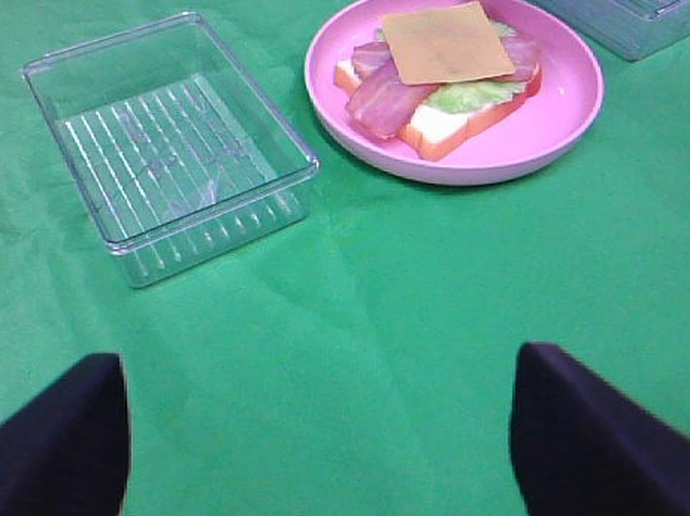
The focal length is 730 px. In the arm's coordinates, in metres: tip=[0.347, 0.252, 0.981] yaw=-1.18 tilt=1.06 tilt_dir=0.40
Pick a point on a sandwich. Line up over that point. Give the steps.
Sandwich: pixel (415, 100)
Going straight down, the gripper lands: below the image
Gap right in the image ≈ 0.074 m
Gap up in the image ≈ 0.330 m
Image right, in the arm's axes = (cos(yaw), sin(yaw)) = (cos(-1.18), sin(-1.18)) = (0.381, -0.925)
Image up, in the arm's axes = (-sin(yaw), cos(yaw)) = (0.925, 0.381)
Move = gap right · image right + gap up · image up = 0.074 · (0.381, -0.925) + 0.330 · (0.925, 0.381) = (0.333, 0.057) m
New position = tip + move = (0.347, 0.252) + (0.333, 0.057) = (0.680, 0.309) m
Length of the move = √(0.333² + 0.057²) = 0.338 m
Lined up to begin with (within 0.02 m)? 0.338 ≥ 0.02, so no
